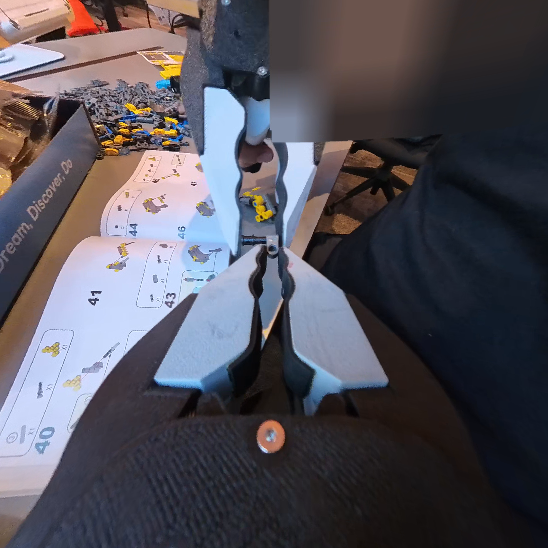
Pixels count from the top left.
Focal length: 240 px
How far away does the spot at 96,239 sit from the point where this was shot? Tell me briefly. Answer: Its depth is about 21.1 cm.
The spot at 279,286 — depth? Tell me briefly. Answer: Roughly 23.0 cm.
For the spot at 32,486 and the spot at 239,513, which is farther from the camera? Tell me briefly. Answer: Looks like the spot at 32,486.
